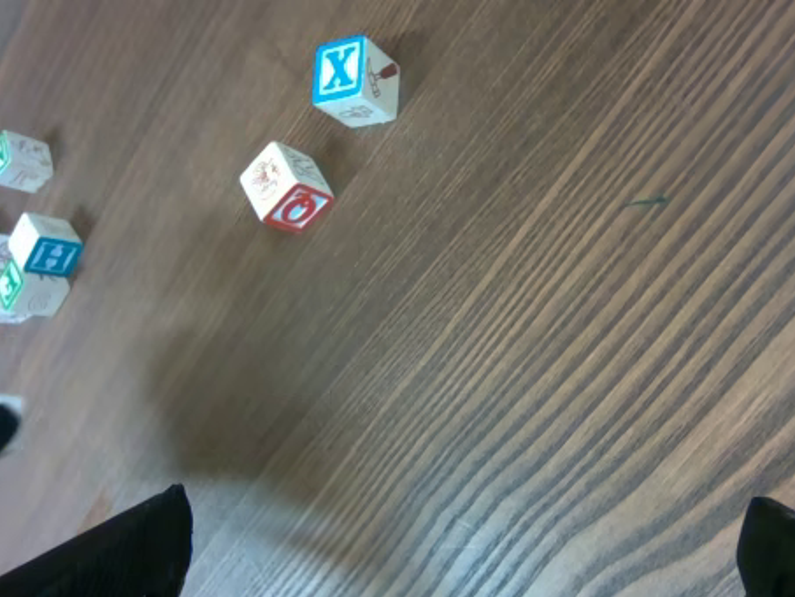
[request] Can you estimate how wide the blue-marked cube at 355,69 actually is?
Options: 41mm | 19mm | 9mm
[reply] 41mm
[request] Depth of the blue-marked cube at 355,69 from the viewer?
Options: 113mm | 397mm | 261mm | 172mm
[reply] 261mm
